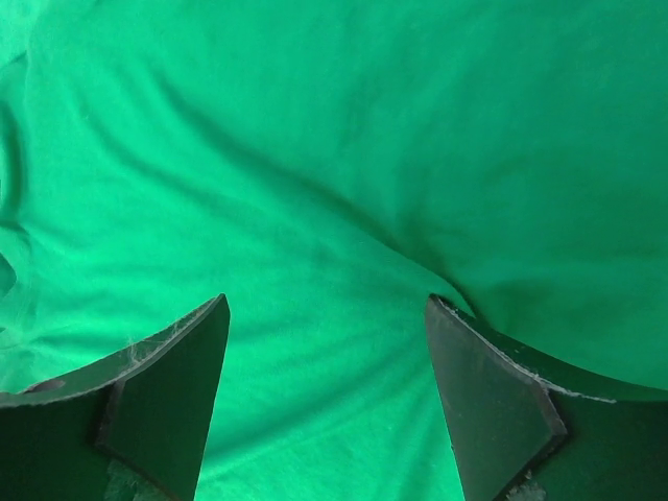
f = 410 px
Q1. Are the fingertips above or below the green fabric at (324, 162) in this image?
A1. below

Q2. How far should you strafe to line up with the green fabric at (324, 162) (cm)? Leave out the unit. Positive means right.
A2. -0.1

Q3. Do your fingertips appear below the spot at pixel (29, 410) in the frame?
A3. no

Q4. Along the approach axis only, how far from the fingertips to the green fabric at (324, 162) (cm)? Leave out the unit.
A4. 5.4

